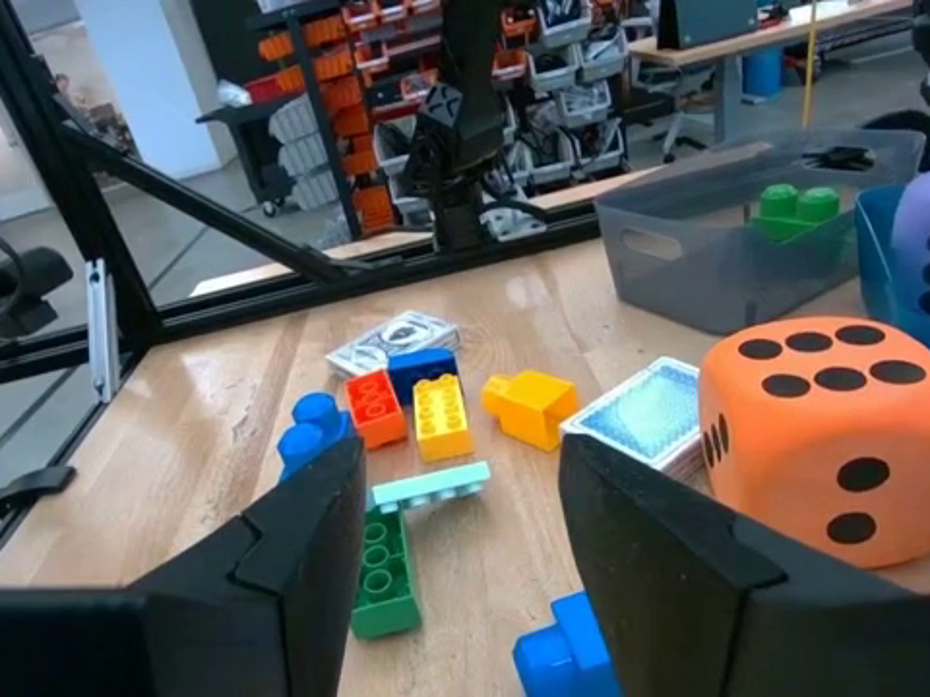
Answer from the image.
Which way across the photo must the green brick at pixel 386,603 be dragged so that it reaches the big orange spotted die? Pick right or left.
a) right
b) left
a
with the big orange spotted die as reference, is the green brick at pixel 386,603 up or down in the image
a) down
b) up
a
